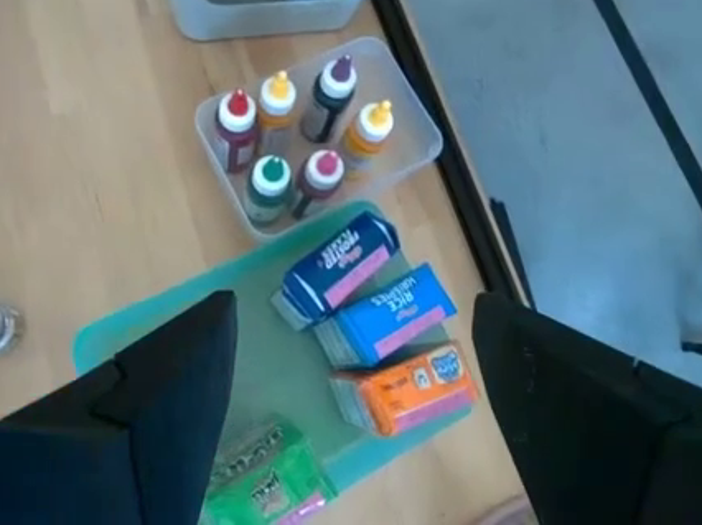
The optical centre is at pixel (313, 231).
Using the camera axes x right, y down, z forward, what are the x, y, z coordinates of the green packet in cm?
(-2.7, 14.4, 31.6)
